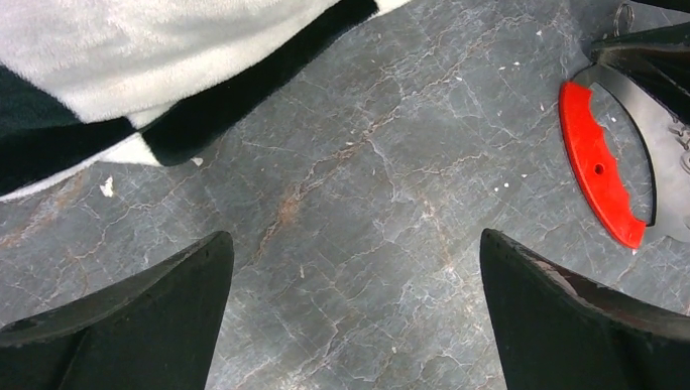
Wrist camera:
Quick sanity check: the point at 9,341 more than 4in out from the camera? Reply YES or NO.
NO
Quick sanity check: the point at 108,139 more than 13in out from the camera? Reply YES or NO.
NO
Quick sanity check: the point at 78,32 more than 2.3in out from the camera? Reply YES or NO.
YES
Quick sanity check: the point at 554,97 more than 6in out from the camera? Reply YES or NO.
YES
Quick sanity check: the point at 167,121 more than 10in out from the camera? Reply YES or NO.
NO
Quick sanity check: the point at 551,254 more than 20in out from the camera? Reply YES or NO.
NO
